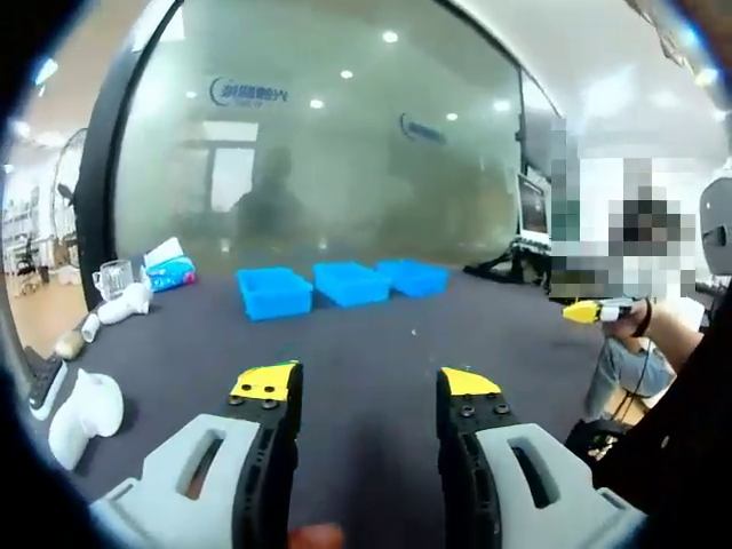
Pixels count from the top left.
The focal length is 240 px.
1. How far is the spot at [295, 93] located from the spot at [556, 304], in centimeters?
94.4 cm
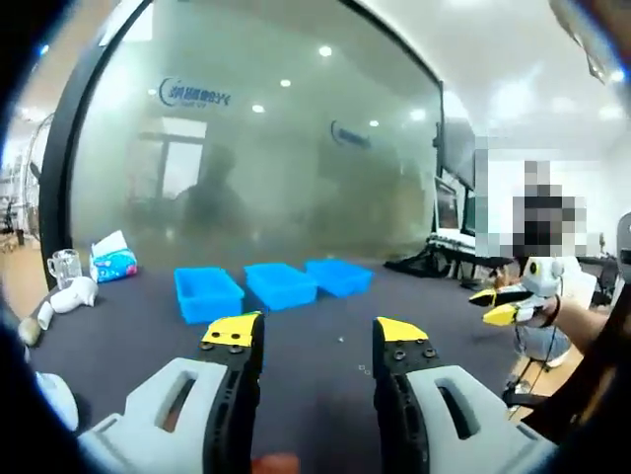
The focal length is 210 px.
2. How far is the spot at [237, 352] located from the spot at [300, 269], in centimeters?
65.6 cm
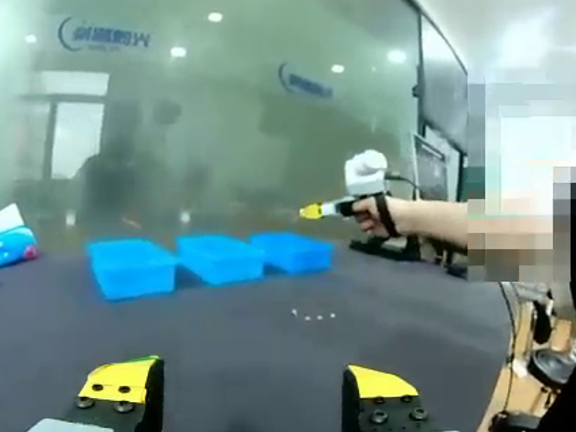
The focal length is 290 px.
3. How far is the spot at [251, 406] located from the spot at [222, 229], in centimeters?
62.4 cm
